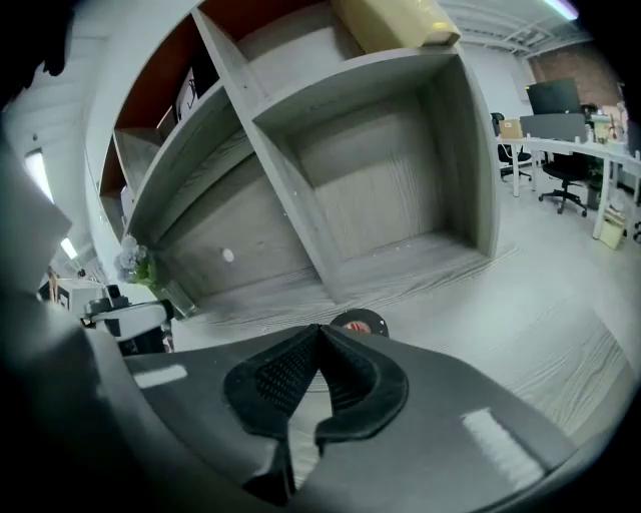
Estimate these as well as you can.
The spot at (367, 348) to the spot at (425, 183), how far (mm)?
I'd say 299 mm.
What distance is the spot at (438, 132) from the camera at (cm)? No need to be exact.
I'd say 17 cm.
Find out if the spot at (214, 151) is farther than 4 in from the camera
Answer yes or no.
Yes.
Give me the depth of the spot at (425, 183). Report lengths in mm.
238 mm or so.
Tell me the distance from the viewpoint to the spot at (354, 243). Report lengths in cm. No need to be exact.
I'd estimate 32 cm.
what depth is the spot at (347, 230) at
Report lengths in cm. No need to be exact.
Looks like 31 cm.
